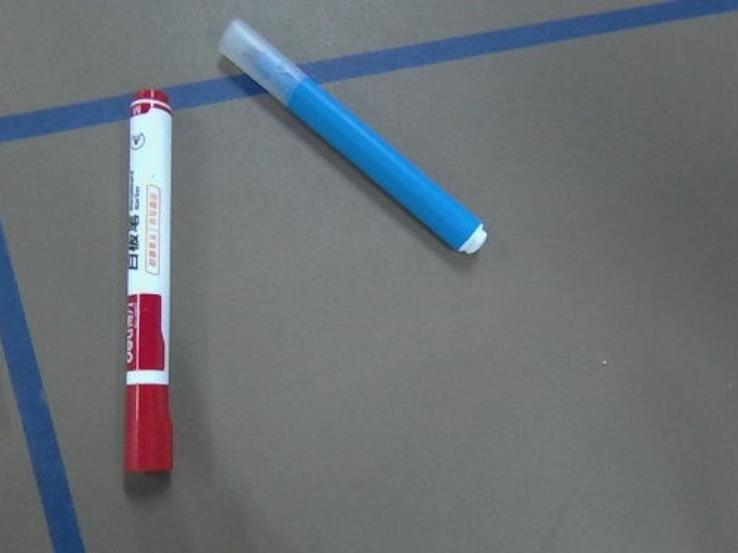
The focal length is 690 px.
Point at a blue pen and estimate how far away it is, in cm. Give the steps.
Pixel: (243, 45)
Opposite edges: (225, 32), (480, 245)
Size in pixels = sqrt((480 - 225)^2 + (245 - 32)^2) = 332 px
Physical size ≈ 13.8 cm
Distance from the camera = focal length * physical size / size in pixels = 690 * 13.8 / 332 = 28.7 cm
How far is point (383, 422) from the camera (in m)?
0.277
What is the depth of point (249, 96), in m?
0.287
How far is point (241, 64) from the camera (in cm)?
28.1
